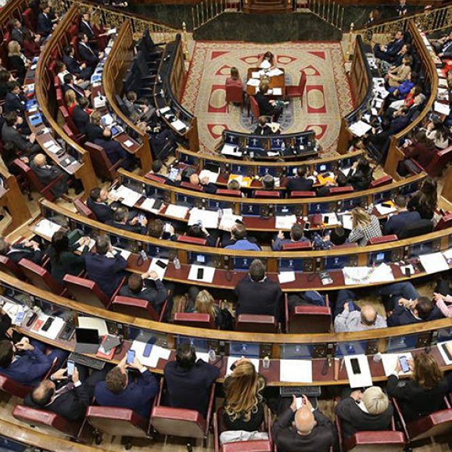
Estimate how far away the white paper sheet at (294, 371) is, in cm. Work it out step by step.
Opposite edges: (279, 371), (312, 371)
Real span ≈ 32.8 cm
Apparent span = 312 - 279 = 33 px
Focal length ≈ 460 px
Distance from the camera = focal length * real span / apparent span = 460 * 32.8 / 33 = 457.2 cm
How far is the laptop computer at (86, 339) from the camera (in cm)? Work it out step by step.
Opposite edges: (75, 340), (101, 340)
Real span ≈ 27.0 cm
Apparent span = 101 - 75 = 26 px
Distance from the camera = focal length * real span / apparent span = 460 * 27.0 / 26 = 477.7 cm
